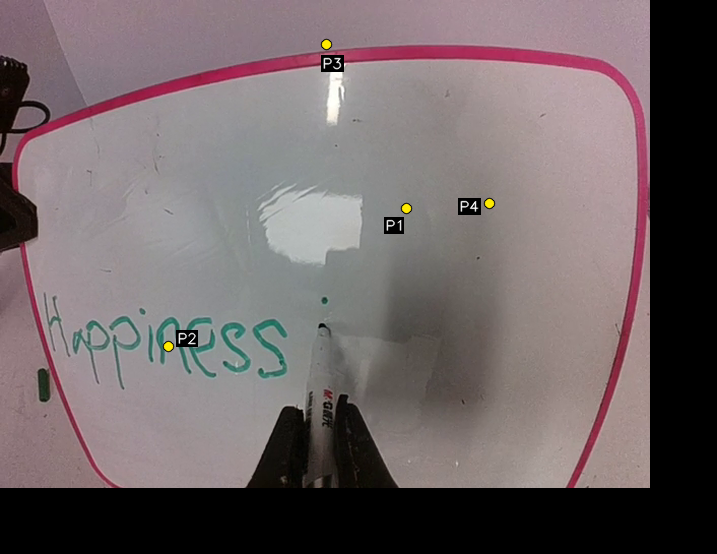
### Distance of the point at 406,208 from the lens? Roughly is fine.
about 132mm

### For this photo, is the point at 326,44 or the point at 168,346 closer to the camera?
the point at 168,346

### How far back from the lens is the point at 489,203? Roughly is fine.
about 125mm

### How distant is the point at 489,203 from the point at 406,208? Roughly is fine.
about 33mm

